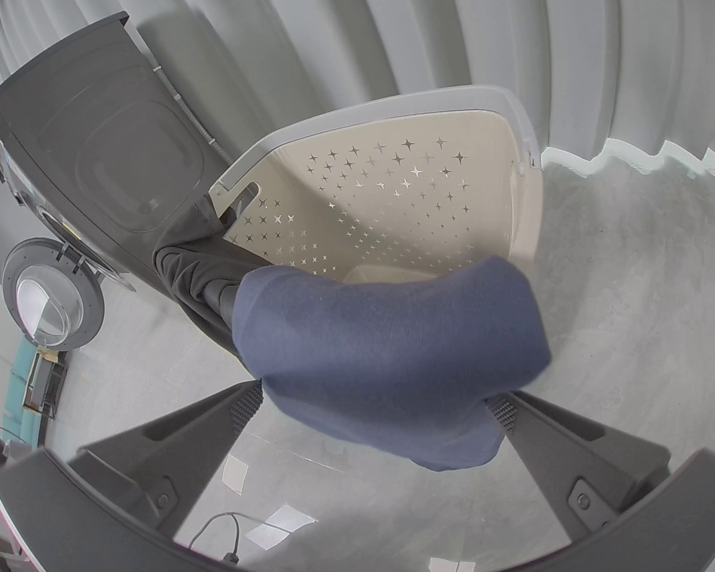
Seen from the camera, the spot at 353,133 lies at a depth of 10.9in.
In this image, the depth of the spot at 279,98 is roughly 20.0in.
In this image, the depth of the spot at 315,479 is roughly 14.7in.
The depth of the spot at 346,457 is 14.9in.
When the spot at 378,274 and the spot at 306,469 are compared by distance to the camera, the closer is the spot at 306,469.
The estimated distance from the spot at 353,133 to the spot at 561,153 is 25.6in.
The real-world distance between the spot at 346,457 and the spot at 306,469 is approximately 3.4in.
